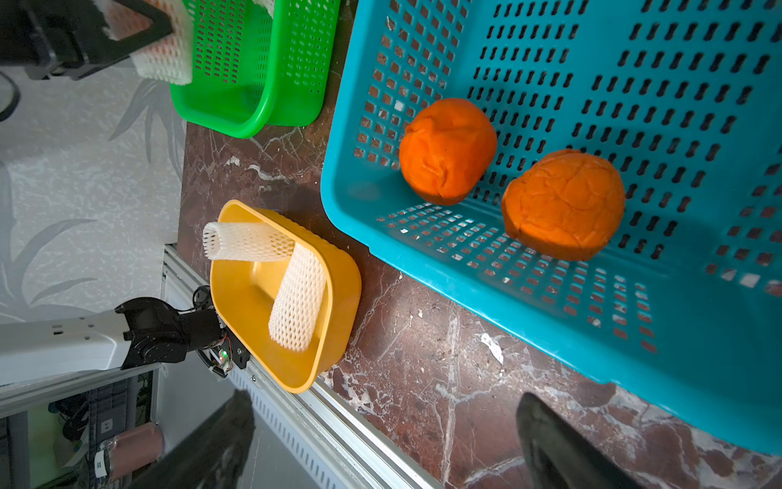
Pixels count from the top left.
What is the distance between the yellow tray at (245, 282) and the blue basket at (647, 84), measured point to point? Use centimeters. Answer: 49.8 centimeters
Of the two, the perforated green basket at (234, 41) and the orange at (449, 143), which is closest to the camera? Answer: The orange
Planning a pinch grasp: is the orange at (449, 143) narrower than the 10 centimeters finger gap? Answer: Yes
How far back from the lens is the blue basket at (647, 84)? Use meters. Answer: 0.183 meters
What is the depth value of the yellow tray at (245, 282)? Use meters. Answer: 0.442 meters
